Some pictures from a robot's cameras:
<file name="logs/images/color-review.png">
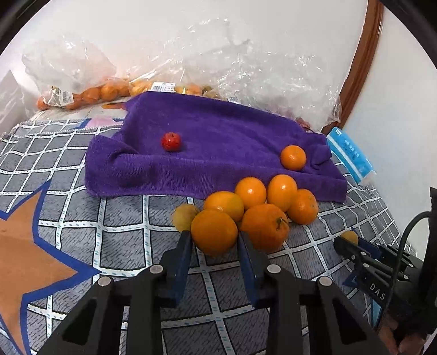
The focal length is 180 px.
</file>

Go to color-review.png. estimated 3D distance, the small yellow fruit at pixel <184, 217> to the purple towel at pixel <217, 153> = 0.123 m
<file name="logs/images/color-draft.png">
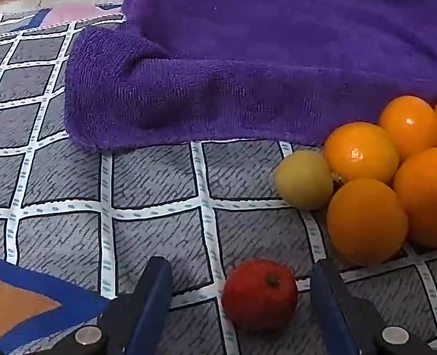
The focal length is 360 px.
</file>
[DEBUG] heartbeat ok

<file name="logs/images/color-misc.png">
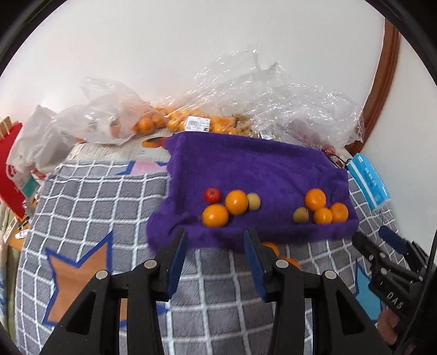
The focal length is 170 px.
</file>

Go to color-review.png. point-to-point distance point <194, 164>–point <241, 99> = 0.273 m
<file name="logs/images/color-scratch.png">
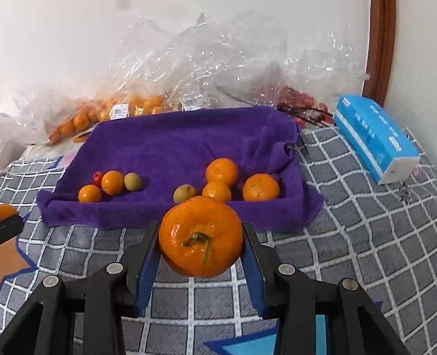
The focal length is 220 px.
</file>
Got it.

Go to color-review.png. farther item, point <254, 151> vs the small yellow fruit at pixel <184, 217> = point <254, 151>
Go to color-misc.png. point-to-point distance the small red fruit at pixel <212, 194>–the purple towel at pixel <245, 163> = 0.119 m
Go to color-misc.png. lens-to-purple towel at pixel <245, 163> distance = 0.321 m
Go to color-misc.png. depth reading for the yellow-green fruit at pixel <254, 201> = 0.240 m
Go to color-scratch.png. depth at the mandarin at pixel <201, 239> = 0.092 m
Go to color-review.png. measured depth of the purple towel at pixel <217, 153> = 0.234 m
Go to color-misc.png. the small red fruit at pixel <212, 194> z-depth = 0.238 m
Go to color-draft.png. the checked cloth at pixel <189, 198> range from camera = 0.145 m
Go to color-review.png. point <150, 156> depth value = 0.140 m
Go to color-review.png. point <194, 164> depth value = 0.152 m
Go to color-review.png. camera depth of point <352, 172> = 0.337 m
